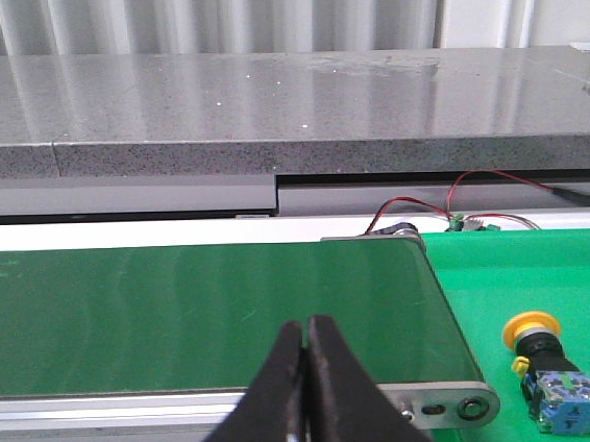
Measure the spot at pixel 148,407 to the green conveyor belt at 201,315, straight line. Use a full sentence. A string stretched from the spot at pixel 148,407 to the green conveyor belt at 201,315 would measure 6.7 centimeters.
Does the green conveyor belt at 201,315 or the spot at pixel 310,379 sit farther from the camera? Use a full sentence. Comparing how far the green conveyor belt at 201,315 and the spot at pixel 310,379 are from the camera, the farther is the green conveyor belt at 201,315.
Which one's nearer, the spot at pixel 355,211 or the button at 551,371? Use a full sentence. Comparing the spot at pixel 355,211 with the button at 551,371, the nearer to the camera is the button at 551,371.
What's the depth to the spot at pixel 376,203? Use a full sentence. The distance between the lens and the spot at pixel 376,203 is 58.1 centimeters.
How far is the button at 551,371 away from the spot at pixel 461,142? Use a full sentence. A string stretched from the button at 551,371 to the spot at pixel 461,142 would measure 27.5 centimeters.
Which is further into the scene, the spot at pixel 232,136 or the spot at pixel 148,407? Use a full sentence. Measured from the camera, the farther of the spot at pixel 232,136 and the spot at pixel 148,407 is the spot at pixel 232,136.
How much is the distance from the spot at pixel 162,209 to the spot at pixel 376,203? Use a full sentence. The spot at pixel 376,203 lies at a distance from the spot at pixel 162,209 of about 24.3 centimeters.
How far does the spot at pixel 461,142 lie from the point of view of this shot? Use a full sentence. The spot at pixel 461,142 sits 52.8 centimeters from the camera.
